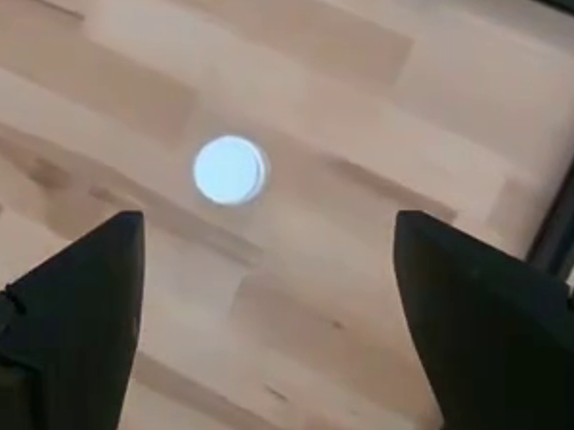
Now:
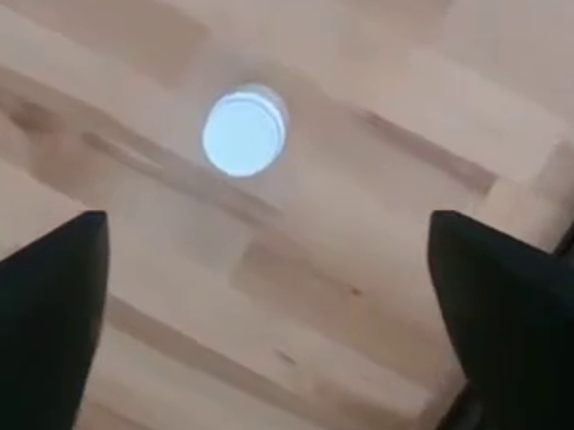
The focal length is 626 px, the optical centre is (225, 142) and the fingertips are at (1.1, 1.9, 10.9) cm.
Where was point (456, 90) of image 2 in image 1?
[414, 137]
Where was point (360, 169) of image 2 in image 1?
[335, 209]
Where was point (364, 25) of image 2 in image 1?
[333, 86]
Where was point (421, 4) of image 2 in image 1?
[379, 67]
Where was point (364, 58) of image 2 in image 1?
[334, 112]
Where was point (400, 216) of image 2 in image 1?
[374, 251]
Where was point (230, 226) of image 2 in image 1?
[222, 267]
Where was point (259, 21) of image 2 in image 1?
[242, 86]
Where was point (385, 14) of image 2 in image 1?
[349, 75]
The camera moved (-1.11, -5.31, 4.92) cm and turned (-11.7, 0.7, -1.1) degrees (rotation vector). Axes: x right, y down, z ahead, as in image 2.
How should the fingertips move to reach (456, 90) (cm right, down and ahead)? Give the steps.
Same point in image 1: (414, 137)
Lens distortion: small
With the camera's turn undone = (414, 137) rotated by (11.7, -0.7, 1.1) degrees = (411, 11)
Shift in y = 11 - 90 = -79 px
Pixels from centre = 11 - 142 = -131 px
Depth = (focal length * move down - pixels from centre * move ahead) / shift = (626 * (-5.31) - (-131) * 4.92) / (-79) = (-3324.06 - (-644.52)) / (-79) = -2679.54 / (-79) = 33.9 cm
Right of the camera = (x - centre x) * depth / focal length = (456 - 225) * 33.9 / 626 = 12.5 cm
Down from the camera = (y - centre y) * depth / focal length = (90 - 142) * 33.9 / 626 = -2.8 cm
Offset = (right, down, depth) - fingertips = (12.5, -2.8, 33.9) - (1.1, 1.9, 10.9) = (11.4, -4.7, 23.0) cm
Is that point where the fingertips would close? no
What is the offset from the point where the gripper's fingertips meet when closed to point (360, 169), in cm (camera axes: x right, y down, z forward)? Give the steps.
Same point in image 1: (335, 209)
Lens distortion: small
With the camera's turn undone = (335, 209) rotated by (11.7, -0.7, 1.1) degrees = (327, 83)
Shift in y = 83 - 169 = -86 px
Pixels from centre = 83 - 142 = -59 px
Depth = (focal length * move down - pixels from centre * move ahead) / shift = (626 * (-5.31) - (-59) * 4.92) / (-86) = (-3324.06 - (-290.28)) / (-86) = -3033.78 / (-86) = 35.3 cm
Right of the camera = (x - centre x) * depth / focal length = (360 - 225) * 35.3 / 626 = 7.6 cm
Down from the camera = (y - centre y) * depth / focal length = (169 - 142) * 35.3 / 626 = 1.5 cm
Offset = (right, down, depth) - fingertips = (7.6, 1.5, 35.3) - (1.1, 1.9, 10.9) = (6.5, -0.4, 24.4) cm
Is that point where the fingertips would close? no
